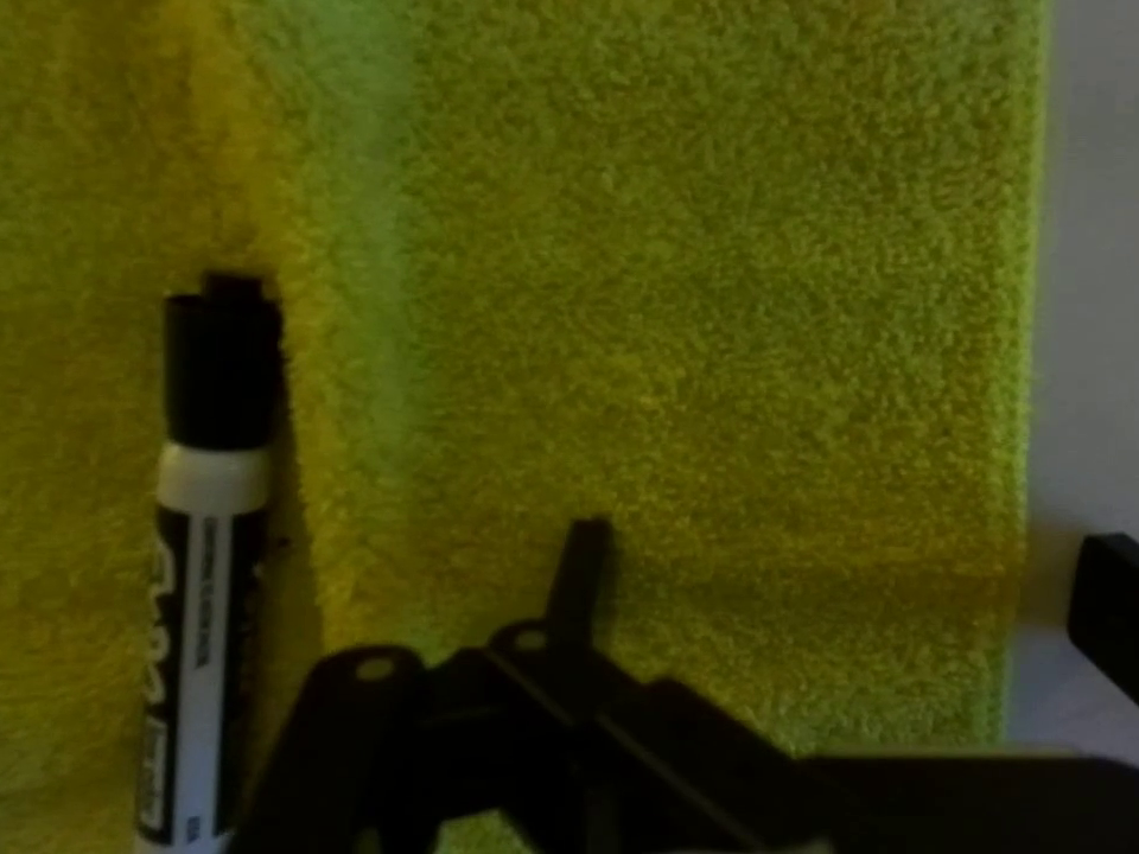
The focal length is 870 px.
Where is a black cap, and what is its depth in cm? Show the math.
Pixel: (222, 369)
Edge pixels: (222, 273), (222, 450)
Size in pixels = 450 - 273 = 177 px
True size ≈ 3.1 cm
Depth = focal length · true size / size in pixels = 870 · 3.1 / 177 = 15.2 cm
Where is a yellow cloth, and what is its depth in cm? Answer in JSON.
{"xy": [634, 223], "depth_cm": 14.7}
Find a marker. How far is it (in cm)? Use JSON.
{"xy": [222, 318], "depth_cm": 15.0}
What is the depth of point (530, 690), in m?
0.104
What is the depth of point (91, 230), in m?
0.153
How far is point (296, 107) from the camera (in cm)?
14.4
